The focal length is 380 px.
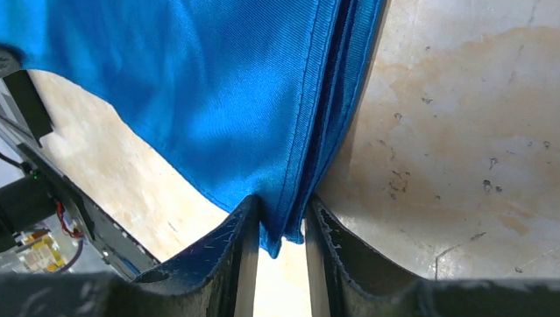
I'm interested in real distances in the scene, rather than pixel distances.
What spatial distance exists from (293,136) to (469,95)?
58 mm

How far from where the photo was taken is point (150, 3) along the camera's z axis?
157 mm

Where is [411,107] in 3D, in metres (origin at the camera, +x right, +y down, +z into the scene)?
(0.035, -0.014, 0.100)

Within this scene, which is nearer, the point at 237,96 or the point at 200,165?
the point at 237,96

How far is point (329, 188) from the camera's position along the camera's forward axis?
14.0 centimetres

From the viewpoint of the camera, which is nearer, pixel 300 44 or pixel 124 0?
pixel 300 44

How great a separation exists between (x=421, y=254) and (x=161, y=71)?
0.443 feet

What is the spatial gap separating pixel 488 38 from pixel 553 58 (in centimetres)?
1.3

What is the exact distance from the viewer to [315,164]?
12.8 cm

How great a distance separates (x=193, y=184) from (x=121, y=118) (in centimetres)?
6.9

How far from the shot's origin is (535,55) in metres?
0.075

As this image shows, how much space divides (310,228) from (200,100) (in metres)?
0.072

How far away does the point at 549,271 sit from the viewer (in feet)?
0.314

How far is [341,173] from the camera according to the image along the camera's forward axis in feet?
0.433

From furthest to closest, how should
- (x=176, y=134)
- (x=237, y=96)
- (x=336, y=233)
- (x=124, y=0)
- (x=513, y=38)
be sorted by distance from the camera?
(x=176, y=134) > (x=124, y=0) > (x=237, y=96) > (x=336, y=233) > (x=513, y=38)

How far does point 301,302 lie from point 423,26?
0.158m

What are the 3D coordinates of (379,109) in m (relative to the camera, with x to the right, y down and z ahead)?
(0.029, -0.014, 0.108)

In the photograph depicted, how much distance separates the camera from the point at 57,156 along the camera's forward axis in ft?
1.457

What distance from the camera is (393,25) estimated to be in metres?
0.093

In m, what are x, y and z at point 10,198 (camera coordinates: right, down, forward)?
(-0.335, 0.050, 0.480)

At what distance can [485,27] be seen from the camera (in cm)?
7.9

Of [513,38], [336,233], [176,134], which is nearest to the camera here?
[513,38]
